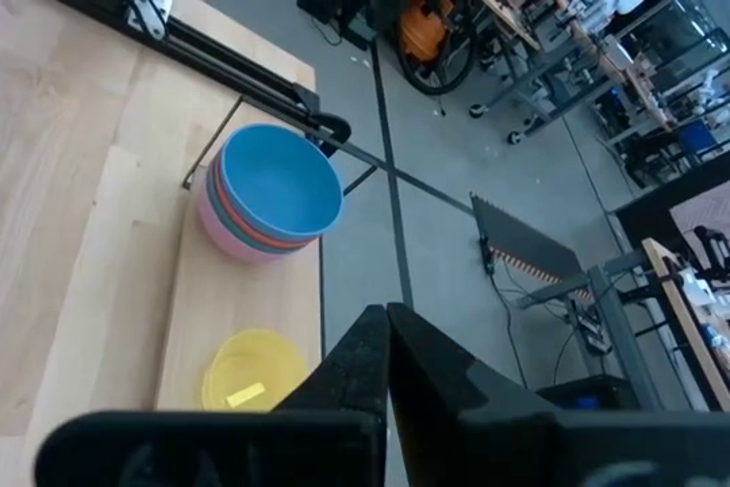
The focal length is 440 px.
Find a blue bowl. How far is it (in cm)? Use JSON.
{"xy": [281, 184], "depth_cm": 54.5}
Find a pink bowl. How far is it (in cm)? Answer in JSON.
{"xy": [234, 248], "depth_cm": 48.6}
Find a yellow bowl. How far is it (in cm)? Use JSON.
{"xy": [254, 372], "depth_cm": 49.1}
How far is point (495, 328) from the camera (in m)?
2.470
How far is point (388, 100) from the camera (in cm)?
292.3
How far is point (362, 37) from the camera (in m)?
2.976
